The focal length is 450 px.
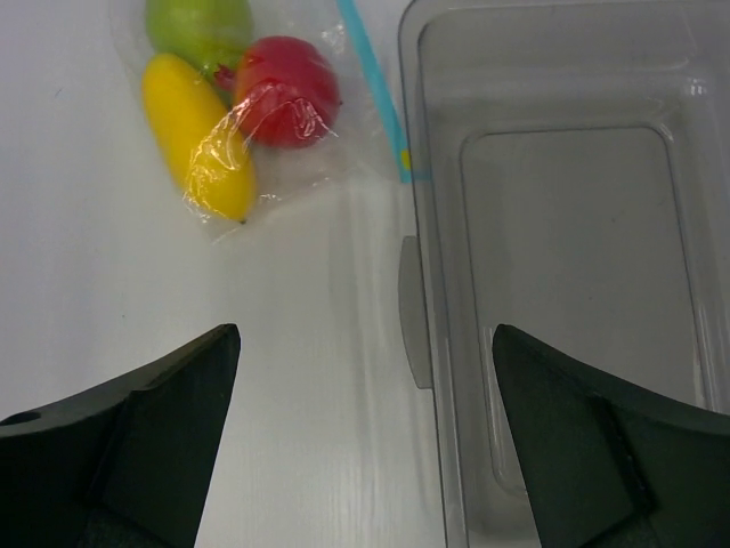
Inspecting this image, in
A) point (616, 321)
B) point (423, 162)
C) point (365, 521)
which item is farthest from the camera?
point (616, 321)

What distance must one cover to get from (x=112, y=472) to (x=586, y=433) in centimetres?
8.8

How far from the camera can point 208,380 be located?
4.81 inches

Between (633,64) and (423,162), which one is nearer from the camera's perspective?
(423,162)

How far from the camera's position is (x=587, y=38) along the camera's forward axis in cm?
33.5

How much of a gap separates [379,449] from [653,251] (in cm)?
27.6

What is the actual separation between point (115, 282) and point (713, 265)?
0.48 metres

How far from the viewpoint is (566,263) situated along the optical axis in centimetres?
36.3

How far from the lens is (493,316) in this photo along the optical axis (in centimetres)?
35.5

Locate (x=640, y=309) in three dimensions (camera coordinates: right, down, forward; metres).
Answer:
(0.222, 0.025, 0.362)

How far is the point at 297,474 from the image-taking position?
0.33 metres

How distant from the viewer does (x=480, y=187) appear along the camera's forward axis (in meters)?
0.37

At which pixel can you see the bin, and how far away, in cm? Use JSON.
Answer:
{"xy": [570, 287], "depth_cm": 36.1}

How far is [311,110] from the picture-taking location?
303 mm

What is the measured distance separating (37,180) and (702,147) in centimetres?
54.7

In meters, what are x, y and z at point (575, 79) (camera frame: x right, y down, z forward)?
(0.170, -0.165, 0.366)

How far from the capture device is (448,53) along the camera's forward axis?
1.062ft

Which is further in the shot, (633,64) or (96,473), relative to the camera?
(633,64)
